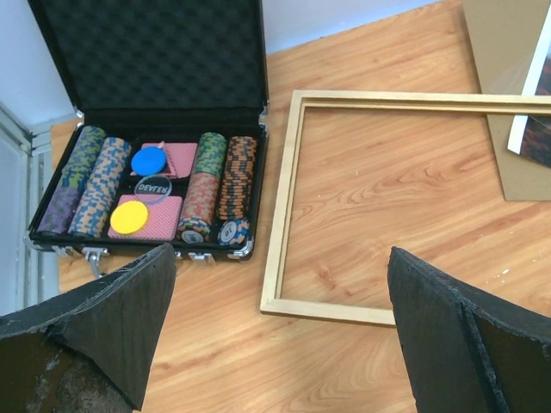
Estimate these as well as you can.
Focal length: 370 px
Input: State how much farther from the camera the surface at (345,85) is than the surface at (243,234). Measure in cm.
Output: 15.6cm
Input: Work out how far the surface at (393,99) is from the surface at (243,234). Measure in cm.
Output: 30.2cm
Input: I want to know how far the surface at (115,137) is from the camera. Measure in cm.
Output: 57.5cm
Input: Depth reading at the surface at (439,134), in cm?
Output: 53.8cm
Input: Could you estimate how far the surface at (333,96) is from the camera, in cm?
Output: 55.8cm
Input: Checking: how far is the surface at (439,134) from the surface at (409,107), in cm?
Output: 6.0cm
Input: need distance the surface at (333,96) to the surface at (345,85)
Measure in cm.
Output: 6.8cm
